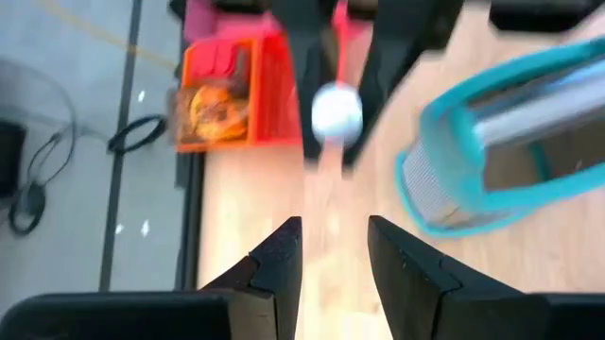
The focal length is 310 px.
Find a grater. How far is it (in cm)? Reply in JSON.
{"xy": [505, 155], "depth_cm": 14.9}
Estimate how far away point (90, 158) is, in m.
1.681
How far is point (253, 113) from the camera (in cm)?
38.3
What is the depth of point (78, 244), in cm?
160.8
